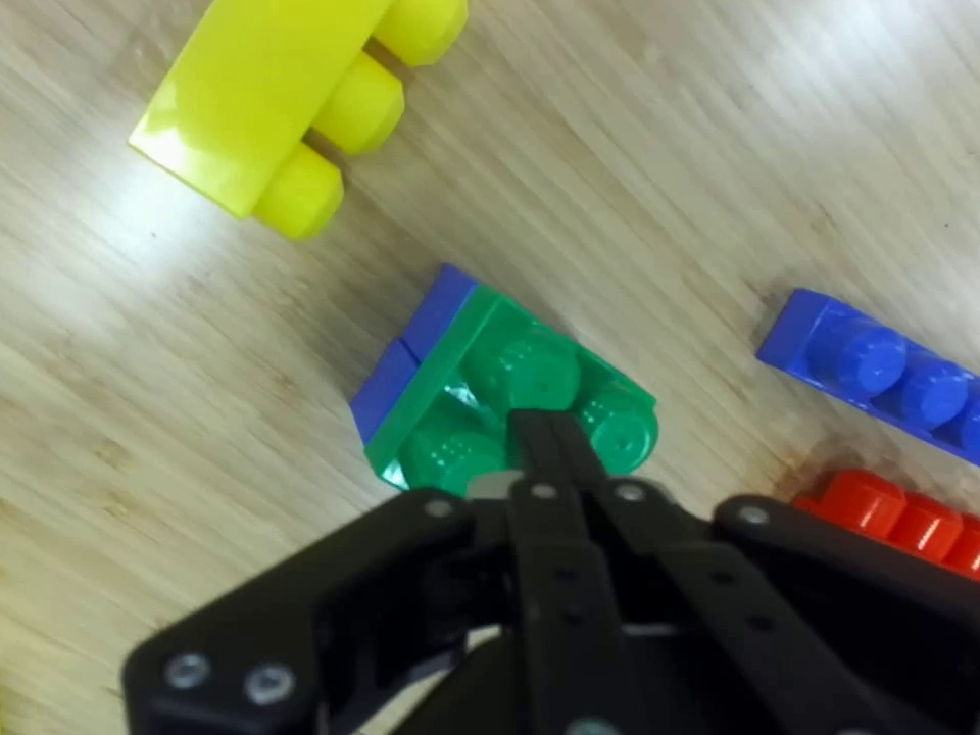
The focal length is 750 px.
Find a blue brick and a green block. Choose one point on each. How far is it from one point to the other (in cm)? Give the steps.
Blue brick: pixel (451, 289), depth ≈ 23.8 cm
Green block: pixel (505, 365), depth ≈ 19.8 cm
Difference across the image ≈ 2.8 cm
Depth difference = 23.8 - 19.8 = 4.0 cm
Straight-line distance = √(difference across the image² + depth difference²) = √(2.8² + 4.0²) = 4.9 cm
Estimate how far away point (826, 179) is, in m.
0.277
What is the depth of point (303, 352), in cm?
26.3
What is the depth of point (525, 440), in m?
0.153
